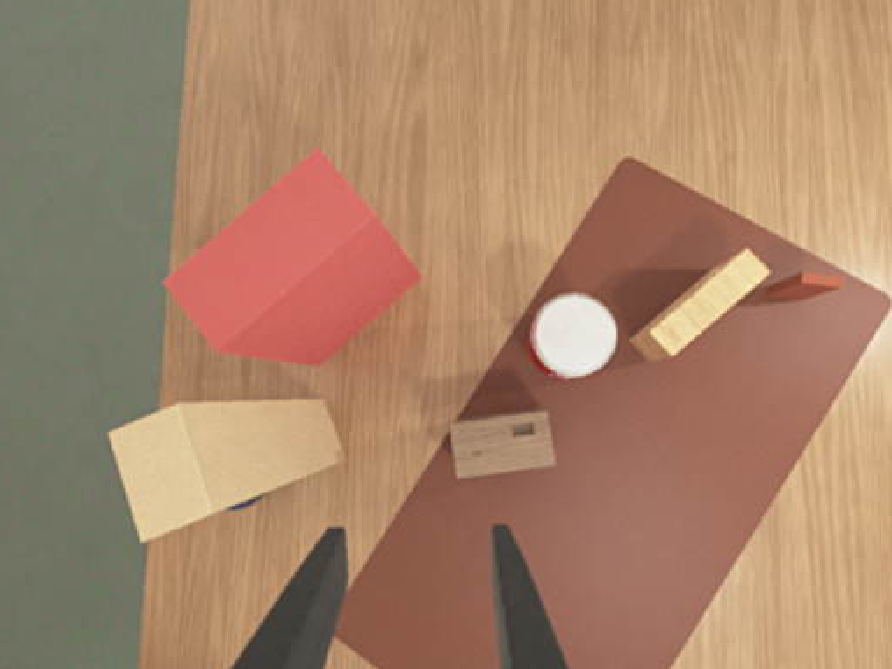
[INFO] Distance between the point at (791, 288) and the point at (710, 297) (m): 0.10 m
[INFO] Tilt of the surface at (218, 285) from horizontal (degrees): 0 deg
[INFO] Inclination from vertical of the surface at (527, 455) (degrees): 90 deg
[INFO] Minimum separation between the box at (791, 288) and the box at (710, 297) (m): 0.03 m
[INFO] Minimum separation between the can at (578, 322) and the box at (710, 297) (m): 0.04 m
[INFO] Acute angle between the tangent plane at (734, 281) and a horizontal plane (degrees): 0 deg
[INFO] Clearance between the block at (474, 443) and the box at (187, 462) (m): 0.13 m
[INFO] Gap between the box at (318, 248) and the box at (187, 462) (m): 0.04 m
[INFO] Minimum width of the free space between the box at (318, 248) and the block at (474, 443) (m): 0.15 m
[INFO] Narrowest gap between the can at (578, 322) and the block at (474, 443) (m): 0.03 m
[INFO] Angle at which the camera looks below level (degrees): 80 deg
